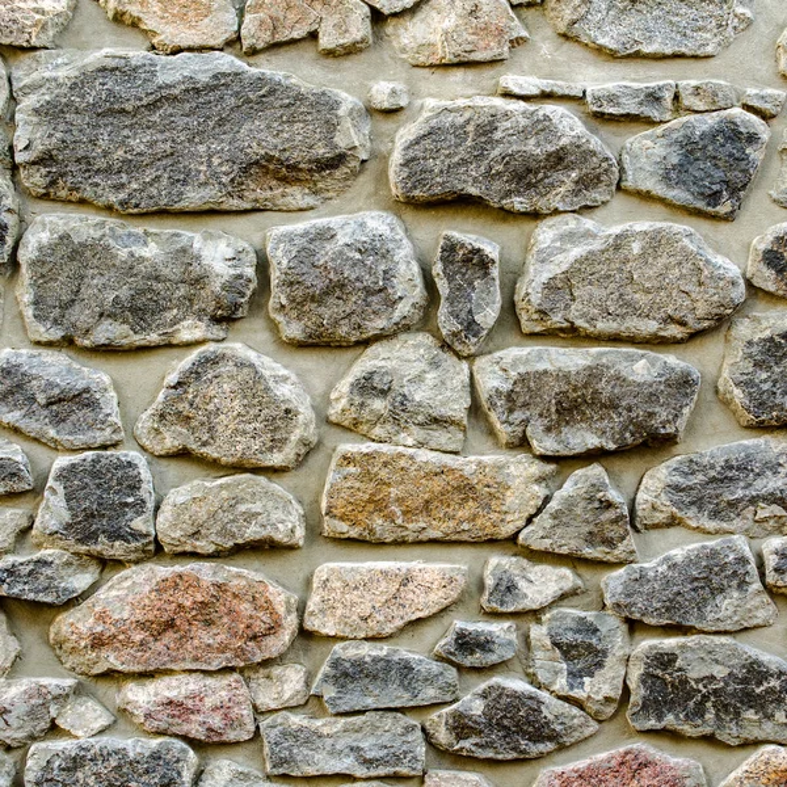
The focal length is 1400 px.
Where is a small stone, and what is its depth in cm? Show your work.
Location: (176, 622)
Endpoints: (50, 632), (297, 611)
Apparent span = sqrt((297 - 50)^2 + (632 - 611)^2) = 248 px
Real span ≈ 35.4 cm
Distance from the camera = focal length * real span / apparent span = 1400 * 35.4 / 248 = 199.8 cm
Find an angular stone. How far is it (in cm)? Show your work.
Location: (168, 121)
Endpoints: (16, 121), (367, 147)
Apparent span = sqrt((367 - 16)^2 + (147 - 121)^2) = 352 px
Real span ≈ 51.8 cm
Distance from the camera = focal length * real span / apparent span = 1400 * 51.8 / 352 = 206.0 cm
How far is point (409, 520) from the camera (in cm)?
202.2
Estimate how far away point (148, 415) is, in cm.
202.5
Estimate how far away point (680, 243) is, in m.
2.038
